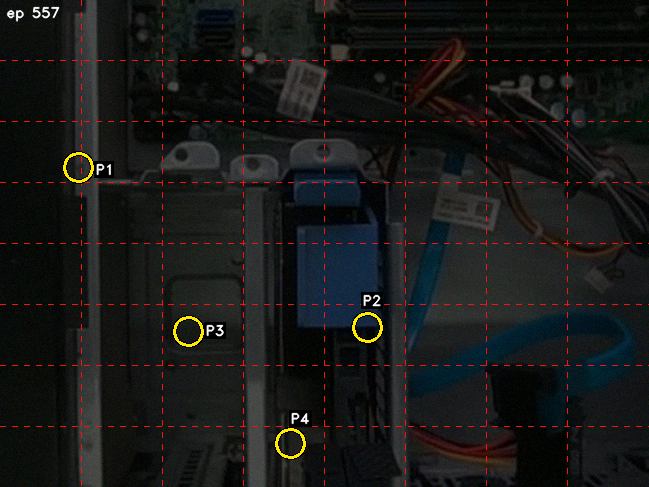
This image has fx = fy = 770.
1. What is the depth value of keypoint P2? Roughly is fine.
202 millimetres.
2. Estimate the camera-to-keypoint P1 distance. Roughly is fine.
182 millimetres.
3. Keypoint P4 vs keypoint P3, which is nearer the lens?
Keypoint P4.
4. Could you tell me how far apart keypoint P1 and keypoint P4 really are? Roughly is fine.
89 millimetres.
